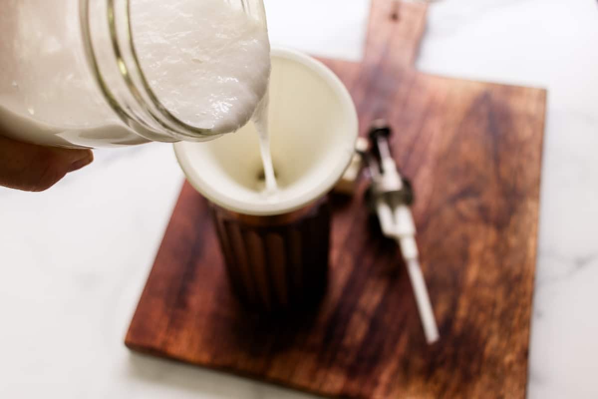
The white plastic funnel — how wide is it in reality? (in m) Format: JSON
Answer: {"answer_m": 0.105}
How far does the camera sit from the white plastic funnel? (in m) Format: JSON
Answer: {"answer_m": 0.551}
